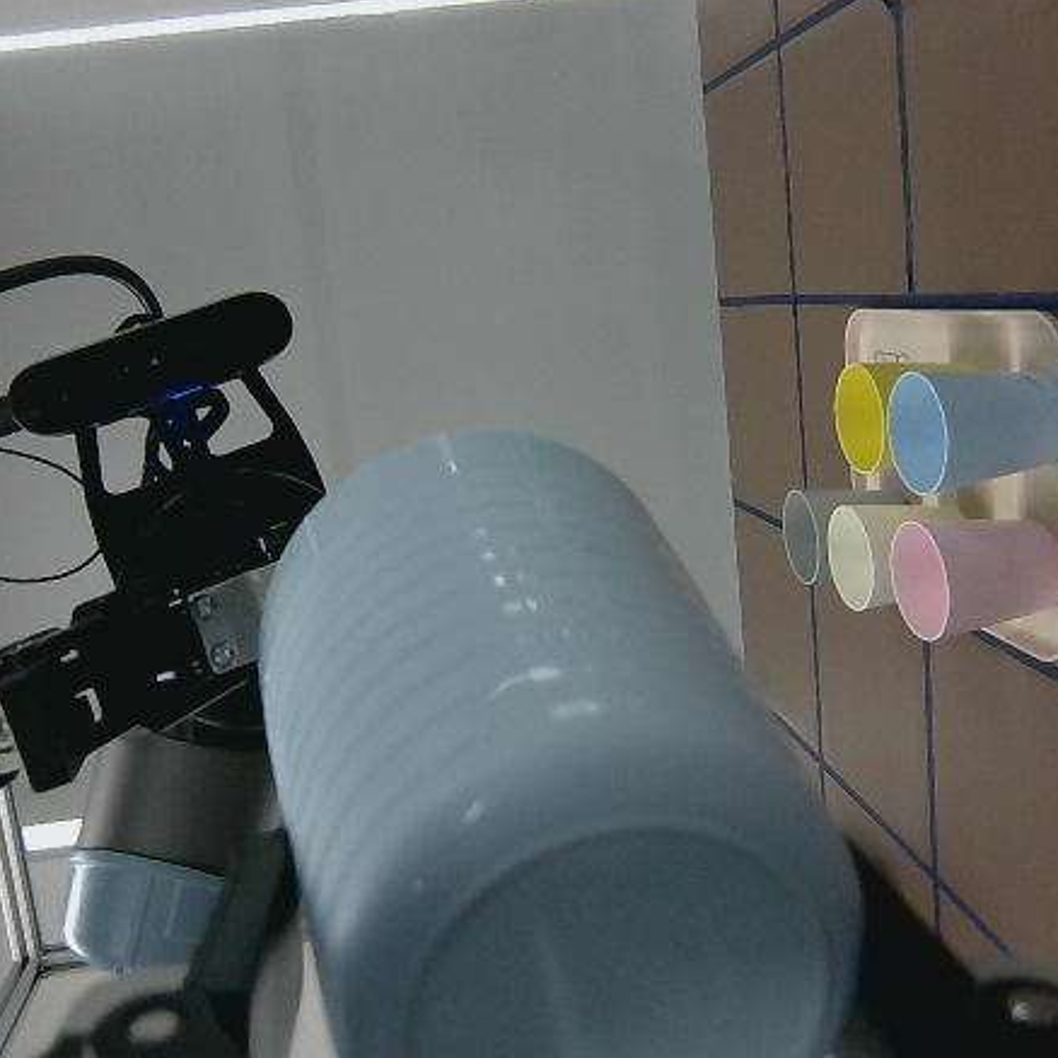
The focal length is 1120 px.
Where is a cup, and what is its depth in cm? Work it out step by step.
Position in the image: (965, 576)
Opposite edges: (977, 523), (981, 626)
Span in the image = √((981 − 977)² + (626 − 523)²) = 103 px
Actual span ≈ 6.4 cm
Depth = focal length × actual span / span in the image = 1120 × 6.4 / 103 = 69.6 cm
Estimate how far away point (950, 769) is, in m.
0.882
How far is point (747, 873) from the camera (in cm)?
10.8
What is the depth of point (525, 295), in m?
2.283
